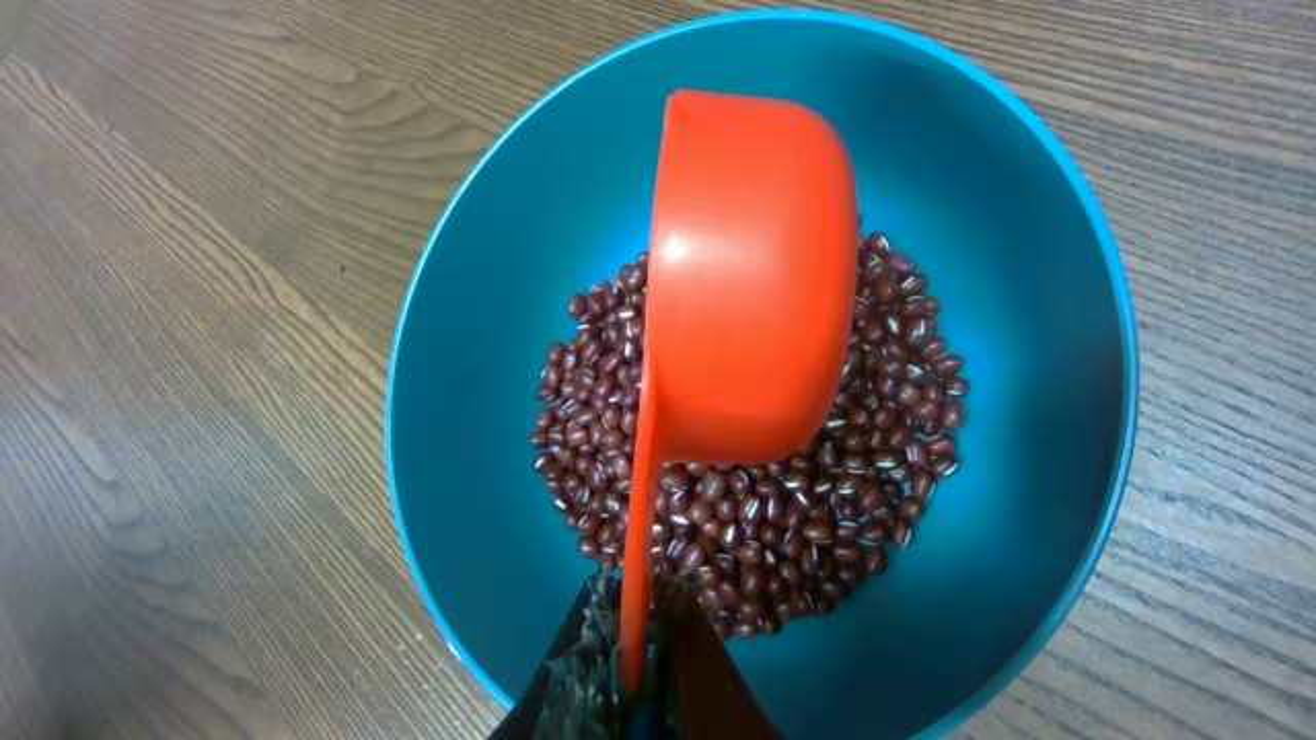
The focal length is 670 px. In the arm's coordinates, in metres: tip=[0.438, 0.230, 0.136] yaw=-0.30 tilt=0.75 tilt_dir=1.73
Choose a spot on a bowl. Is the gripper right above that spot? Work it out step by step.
Bowl: pixel (885, 669)
Where the gripper would land: (786, 571)
Offset right in the image ≈ 0.025 m
Offset up in the image ≈ -0.019 m
Image right, in the arm's axes = (cos(yaw), sin(yaw)) = (cos(-0.30), sin(-0.30)) = (0.955, -0.296)
Image up, in the arm's axes = (-sin(yaw), cos(yaw)) = (0.296, 0.955)
Move = offset right × image right + offset up × image up = 0.025 × (0.955, -0.296) + (-0.019) × (0.296, 0.955) = (0.018, -0.026) m
New position = tip + move = (0.438, 0.230) + (0.018, -0.026) = (0.456, 0.204) m
Length of the move = √(0.018² + (-0.026)²) = 0.032 m
Lined up (within 0.02 m)? 0.032 ≥ 0.02, so no
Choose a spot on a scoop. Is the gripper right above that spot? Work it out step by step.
Scoop: pixel (755, 216)
Where the gripper would land: (786, 571)
Offset right in the image ≈ 0.019 m (as if seen from straight overhead; perspective puts the point's pixel left of the landing spot)
Offset up in the image ≈ 0.053 m
Image right, in the arm's axes = (cos(yaw), sin(yaw)) = (cos(-0.30), sin(-0.30)) = (0.955, -0.296)
Image up, in the arm's axes = (-sin(yaw), cos(yaw)) = (0.296, 0.955)
Move = offset right × image right + offset up × image up = 0.019 × (0.955, -0.296) + 0.053 × (0.296, 0.955) = (0.034, 0.045) m
New position = tip + move = (0.438, 0.230) + (0.034, 0.045) = (0.472, 0.275) m
Length of the move = √(0.034² + 0.045²) = 0.056 m
Lined up (within 0.02 m)? 0.056 ≥ 0.02, so no
